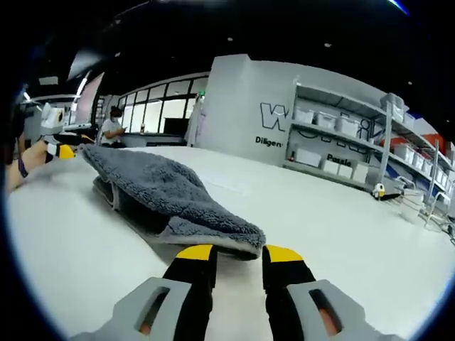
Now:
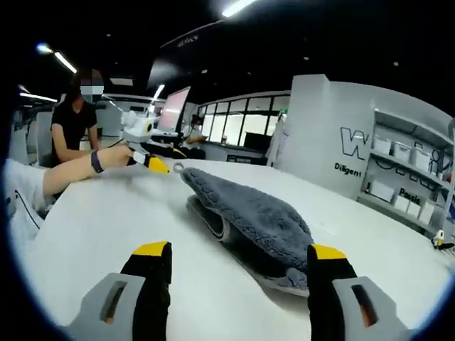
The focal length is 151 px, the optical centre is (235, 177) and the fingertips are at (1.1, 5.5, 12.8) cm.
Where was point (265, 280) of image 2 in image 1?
[154, 238]
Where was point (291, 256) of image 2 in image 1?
[170, 204]
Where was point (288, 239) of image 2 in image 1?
[169, 190]
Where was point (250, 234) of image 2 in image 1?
[130, 190]
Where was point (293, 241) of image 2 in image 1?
[176, 192]
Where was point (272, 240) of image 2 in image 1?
[150, 192]
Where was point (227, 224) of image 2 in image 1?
[116, 189]
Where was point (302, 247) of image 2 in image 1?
[188, 198]
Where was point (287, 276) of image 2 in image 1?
[169, 225]
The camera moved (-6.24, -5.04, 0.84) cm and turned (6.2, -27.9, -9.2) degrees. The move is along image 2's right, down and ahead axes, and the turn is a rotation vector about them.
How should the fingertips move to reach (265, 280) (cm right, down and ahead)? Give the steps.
Same point in image 1: (154, 238)
Lens distortion: too large to triangulate
Depth ~ 14.7 cm
Right of the camera ~ 3.5 cm
Down from the camera ~ 12.3 cm
From the fingertips = (right, down, depth) - fingertips = (3.5, 12.3, 14.7) - (1.1, 5.5, 12.8) = (2.4, 6.8, 1.9) cm
Would closing now pinch that exact spot? no
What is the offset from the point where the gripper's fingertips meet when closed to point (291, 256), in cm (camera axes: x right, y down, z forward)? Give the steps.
Same point in image 1: (170, 204)
Lens distortion: too large to triangulate
Depth ~ 15.0 cm
Right of the camera ~ 6.5 cm
Down from the camera ~ 9.3 cm
From the fingertips = (right, down, depth) - fingertips = (6.5, 9.3, 15.0) - (1.1, 5.5, 12.8) = (5.4, 3.8, 2.2) cm
Would closing now pinch that exact spot? no
